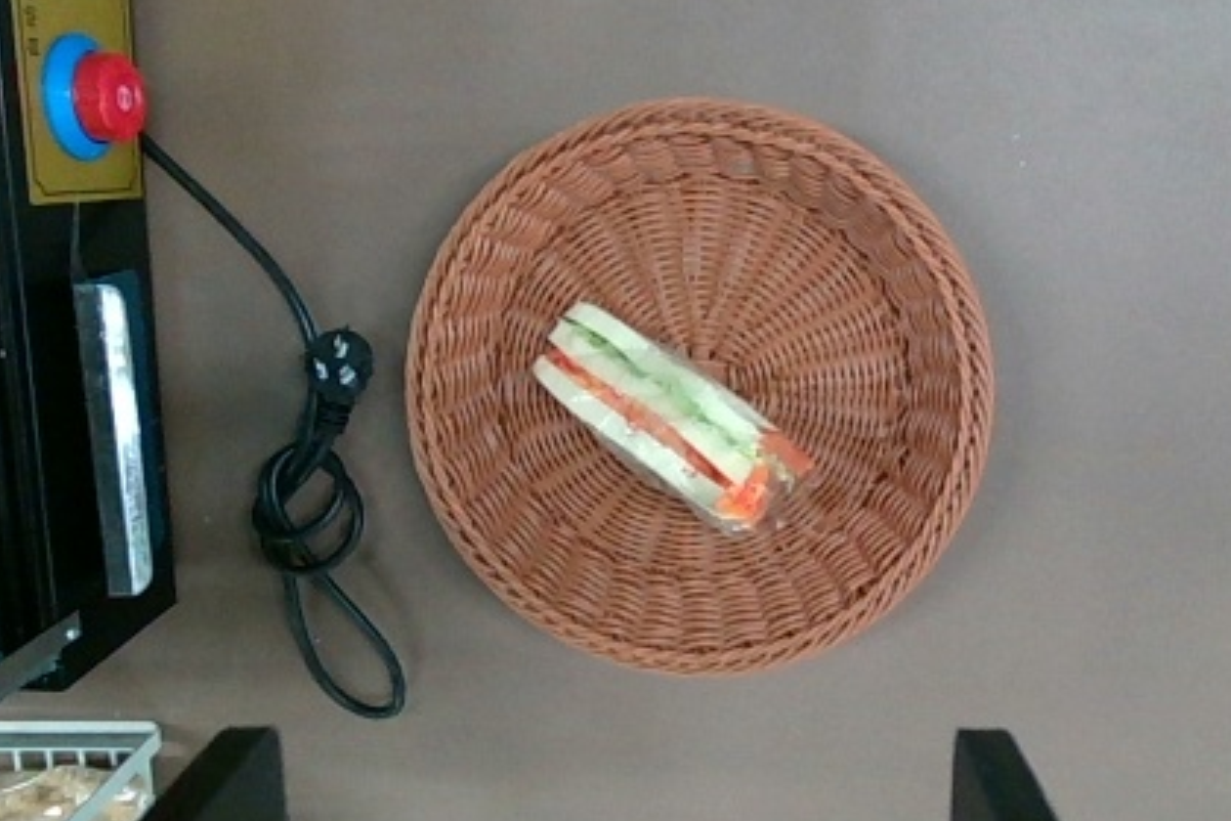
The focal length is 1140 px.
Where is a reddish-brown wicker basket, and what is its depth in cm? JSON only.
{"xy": [728, 227], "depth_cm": 58.8}
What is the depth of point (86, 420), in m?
0.539
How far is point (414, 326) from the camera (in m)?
0.564
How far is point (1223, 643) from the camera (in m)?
0.642
